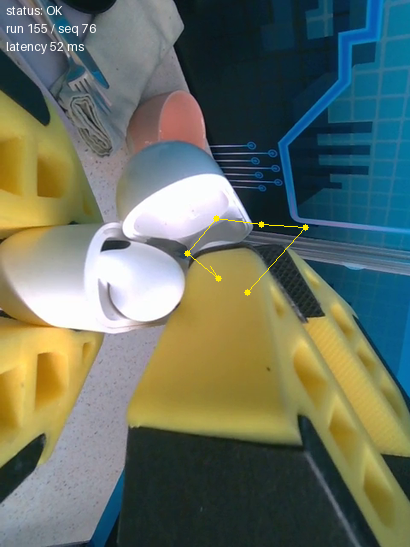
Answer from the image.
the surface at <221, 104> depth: 59 centimeters
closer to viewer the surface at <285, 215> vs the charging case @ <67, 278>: The charging case @ <67, 278>
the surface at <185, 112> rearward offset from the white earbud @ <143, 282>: 42 centimeters
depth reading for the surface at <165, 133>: 50 centimeters
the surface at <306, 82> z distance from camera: 50 centimeters
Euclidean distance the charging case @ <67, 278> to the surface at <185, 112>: 48 centimeters
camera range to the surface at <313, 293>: 8 centimeters
